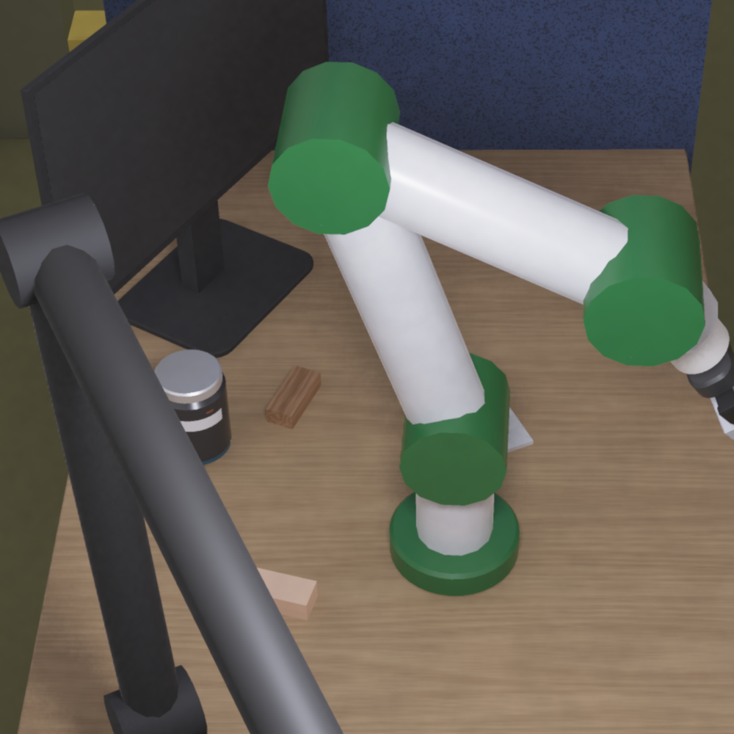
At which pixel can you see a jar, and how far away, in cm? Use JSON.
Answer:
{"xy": [198, 400], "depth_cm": 200.0}

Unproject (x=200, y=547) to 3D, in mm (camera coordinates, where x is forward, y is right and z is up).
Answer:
(1220, -110, -119)

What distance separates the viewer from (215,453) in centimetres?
206.2

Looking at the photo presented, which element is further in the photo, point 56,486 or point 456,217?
point 56,486

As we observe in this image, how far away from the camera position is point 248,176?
2.457 m

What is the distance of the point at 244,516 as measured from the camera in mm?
2015

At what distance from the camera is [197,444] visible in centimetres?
204.1

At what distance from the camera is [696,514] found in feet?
6.570

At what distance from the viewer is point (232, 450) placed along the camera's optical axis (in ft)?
6.852

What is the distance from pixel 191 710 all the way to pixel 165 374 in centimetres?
45.6

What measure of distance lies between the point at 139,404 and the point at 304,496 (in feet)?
2.490

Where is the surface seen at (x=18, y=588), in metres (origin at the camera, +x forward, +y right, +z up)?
(3.122, -0.591, -0.375)

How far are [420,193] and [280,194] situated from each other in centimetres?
12.0

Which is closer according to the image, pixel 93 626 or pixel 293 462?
pixel 93 626

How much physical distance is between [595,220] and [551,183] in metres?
0.827

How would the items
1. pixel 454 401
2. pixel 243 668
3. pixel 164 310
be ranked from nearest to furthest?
1. pixel 243 668
2. pixel 454 401
3. pixel 164 310

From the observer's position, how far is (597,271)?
1602 mm

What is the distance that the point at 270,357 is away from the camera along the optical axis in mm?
2199
